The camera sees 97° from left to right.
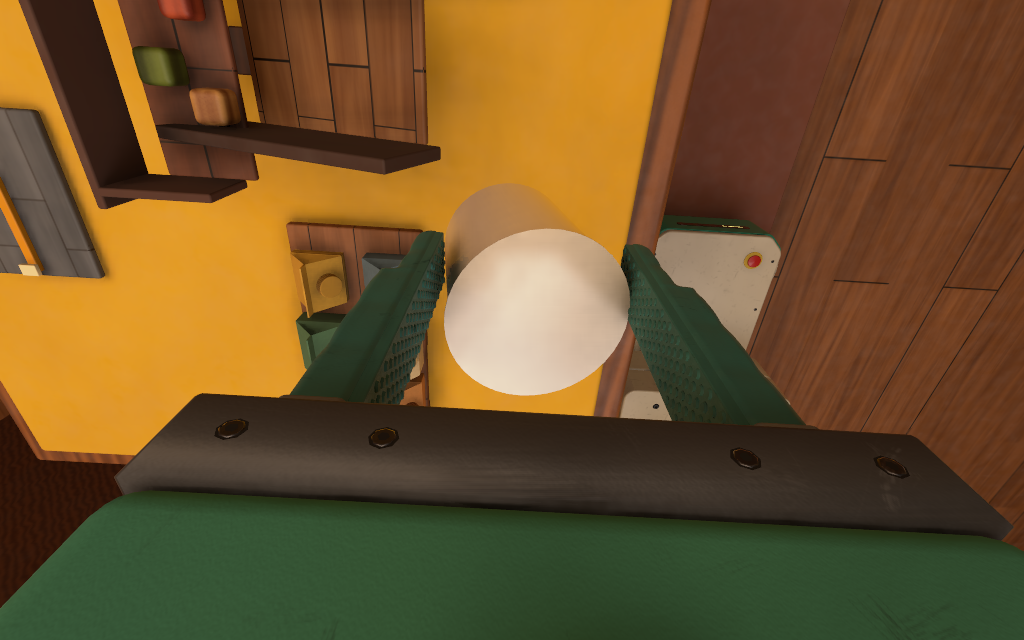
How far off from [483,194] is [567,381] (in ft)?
0.34

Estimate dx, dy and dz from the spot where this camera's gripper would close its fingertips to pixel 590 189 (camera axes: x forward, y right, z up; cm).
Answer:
(38.1, 9.2, 14.3)

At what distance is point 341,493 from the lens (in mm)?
64

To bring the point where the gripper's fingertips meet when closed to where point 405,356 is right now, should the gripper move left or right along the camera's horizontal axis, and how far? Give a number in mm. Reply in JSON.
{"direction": "left", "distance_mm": 41}

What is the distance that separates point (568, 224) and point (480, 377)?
0.07m

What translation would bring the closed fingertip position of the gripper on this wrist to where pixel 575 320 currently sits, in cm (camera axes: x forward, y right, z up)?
(-2.2, 1.7, -2.6)

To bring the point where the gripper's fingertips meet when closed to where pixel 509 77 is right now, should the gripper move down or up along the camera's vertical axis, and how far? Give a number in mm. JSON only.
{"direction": "up", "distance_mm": 256}

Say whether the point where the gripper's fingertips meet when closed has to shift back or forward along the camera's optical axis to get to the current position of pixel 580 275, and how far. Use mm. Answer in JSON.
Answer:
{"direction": "back", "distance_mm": 31}

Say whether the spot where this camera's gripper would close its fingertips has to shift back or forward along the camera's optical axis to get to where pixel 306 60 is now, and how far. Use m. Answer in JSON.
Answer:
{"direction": "forward", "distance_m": 0.252}

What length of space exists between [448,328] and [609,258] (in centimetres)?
6.8

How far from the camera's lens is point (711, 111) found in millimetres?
1220

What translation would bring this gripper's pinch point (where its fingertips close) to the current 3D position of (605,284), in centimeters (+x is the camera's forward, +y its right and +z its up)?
(-2.7, 2.8, -1.2)

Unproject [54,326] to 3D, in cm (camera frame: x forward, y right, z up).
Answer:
(70.0, -70.8, -1.0)

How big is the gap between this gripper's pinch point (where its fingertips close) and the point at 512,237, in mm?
44

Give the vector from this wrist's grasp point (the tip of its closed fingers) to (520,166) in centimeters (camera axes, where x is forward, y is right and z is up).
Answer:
(36.8, 0.2, 16.9)

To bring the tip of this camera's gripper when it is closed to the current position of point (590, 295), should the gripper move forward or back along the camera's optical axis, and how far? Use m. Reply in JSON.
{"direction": "back", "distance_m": 0.026}

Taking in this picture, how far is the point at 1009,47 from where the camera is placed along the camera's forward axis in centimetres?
114.8

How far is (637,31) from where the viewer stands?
0.50 m

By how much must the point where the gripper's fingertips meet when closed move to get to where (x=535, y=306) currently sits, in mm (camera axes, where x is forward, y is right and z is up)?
(-28, 0, -21)

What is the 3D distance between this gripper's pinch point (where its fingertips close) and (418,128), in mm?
303
